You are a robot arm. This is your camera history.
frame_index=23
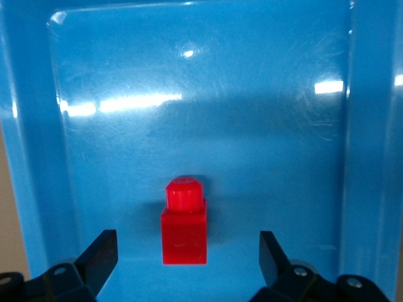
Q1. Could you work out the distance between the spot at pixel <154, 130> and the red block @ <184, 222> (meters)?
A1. A string stretched from the spot at pixel <154, 130> to the red block @ <184, 222> would measure 0.071 m.

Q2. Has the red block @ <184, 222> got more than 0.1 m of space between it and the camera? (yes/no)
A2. yes

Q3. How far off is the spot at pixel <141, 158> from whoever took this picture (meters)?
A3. The spot at pixel <141, 158> sits 0.189 m from the camera.

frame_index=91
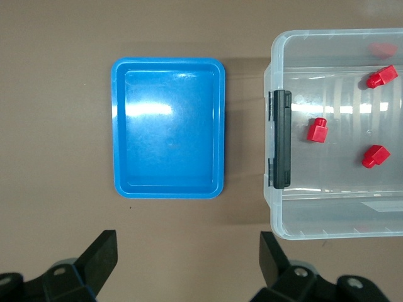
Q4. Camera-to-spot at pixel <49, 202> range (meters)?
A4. The spot at pixel <49, 202> sits 0.622 m from the camera.

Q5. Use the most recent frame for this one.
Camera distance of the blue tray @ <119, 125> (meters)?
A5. Looking through the camera, the blue tray @ <119, 125> is about 0.583 m away.

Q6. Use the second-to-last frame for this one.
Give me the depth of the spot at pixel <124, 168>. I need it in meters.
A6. From the look of it, the spot at pixel <124, 168> is 0.190 m from the camera.

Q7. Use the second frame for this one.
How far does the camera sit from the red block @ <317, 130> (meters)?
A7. The range from the camera to the red block @ <317, 130> is 0.573 m.

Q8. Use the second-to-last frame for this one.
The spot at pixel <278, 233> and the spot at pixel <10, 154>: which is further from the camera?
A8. Of the spot at pixel <278, 233> and the spot at pixel <10, 154>, the more distant from the viewpoint is the spot at pixel <278, 233>.

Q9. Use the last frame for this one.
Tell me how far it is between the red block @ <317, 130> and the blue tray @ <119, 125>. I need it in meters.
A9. From the red block @ <317, 130> to the blue tray @ <119, 125> it is 0.469 m.

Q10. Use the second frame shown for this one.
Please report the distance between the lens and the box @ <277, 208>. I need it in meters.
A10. The scene depth at the box @ <277, 208> is 0.455 m.

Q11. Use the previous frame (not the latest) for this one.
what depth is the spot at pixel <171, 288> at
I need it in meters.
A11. Relative to the camera, the spot at pixel <171, 288> sits at a depth of 0.210 m.

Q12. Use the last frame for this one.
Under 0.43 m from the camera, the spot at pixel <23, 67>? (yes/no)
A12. no

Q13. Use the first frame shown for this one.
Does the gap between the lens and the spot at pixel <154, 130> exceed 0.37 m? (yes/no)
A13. no

